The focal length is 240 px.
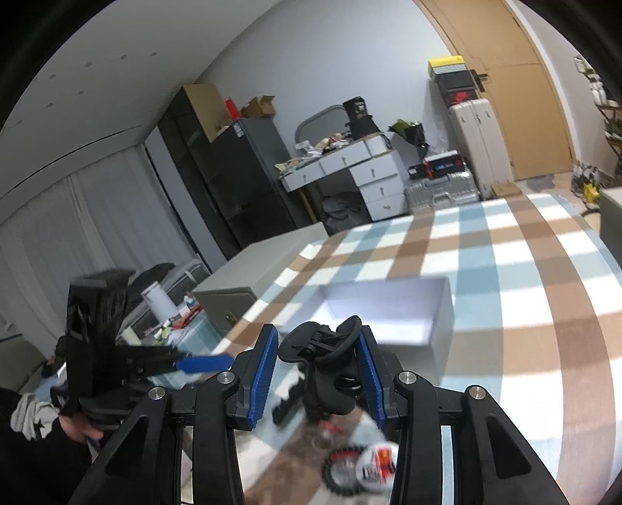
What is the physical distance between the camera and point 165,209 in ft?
9.578

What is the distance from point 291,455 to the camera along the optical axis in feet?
0.600

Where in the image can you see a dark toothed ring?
(338, 472)

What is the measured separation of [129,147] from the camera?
7.738ft

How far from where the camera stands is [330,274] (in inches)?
20.20

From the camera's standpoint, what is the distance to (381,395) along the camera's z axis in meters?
0.070

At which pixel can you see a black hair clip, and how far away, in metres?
(324, 368), 0.113 metres

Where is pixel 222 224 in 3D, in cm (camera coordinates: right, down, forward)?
(-113.1, -53.7, 266.6)

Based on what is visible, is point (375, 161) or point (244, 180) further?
point (244, 180)

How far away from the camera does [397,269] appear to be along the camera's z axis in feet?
1.331

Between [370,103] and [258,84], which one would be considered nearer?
[370,103]

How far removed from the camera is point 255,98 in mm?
1890

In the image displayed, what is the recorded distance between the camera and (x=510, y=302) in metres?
0.214

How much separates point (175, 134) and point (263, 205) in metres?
1.567

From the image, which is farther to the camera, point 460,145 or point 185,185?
point 185,185

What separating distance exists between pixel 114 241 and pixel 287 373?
348.0cm

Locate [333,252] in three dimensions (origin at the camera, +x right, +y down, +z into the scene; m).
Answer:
(0.041, -0.044, 0.623)

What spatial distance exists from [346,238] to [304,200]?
159.3 centimetres

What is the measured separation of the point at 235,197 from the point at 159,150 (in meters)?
1.532
